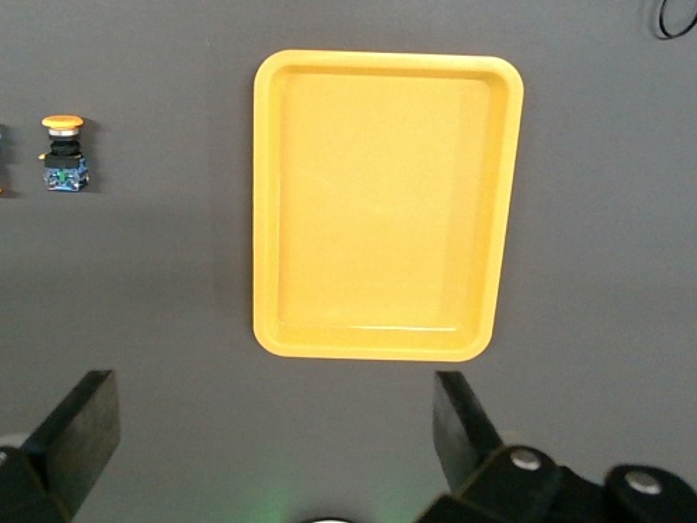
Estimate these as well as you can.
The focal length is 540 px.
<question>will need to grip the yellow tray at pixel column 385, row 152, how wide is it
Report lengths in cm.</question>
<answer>26 centimetres wide.</answer>
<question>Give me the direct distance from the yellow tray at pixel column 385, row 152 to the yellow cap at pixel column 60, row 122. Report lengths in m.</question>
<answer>Roughly 0.34 metres.</answer>
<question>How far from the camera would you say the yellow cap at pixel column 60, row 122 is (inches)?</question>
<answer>The camera is 22 inches from the yellow cap at pixel column 60, row 122.</answer>
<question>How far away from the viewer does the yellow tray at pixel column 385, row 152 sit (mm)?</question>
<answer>Close to 571 millimetres.</answer>
